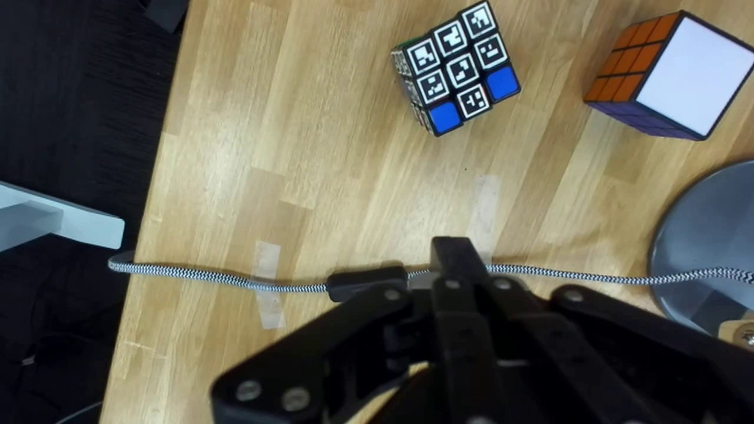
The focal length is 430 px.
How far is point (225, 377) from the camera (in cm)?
8.9
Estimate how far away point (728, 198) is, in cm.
32.2
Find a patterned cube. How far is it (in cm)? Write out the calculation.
Position in the image: (676, 68)
Endpoints: (614, 45), (727, 106)
Size in the image = √((727 - 614)² + (106 - 45)²) = 128 px
Real size ≈ 7.7 cm
Depth = focal length · real size / size in the image = 430 · 7.7 / 128 = 25.9 cm
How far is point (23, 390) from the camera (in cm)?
111.2
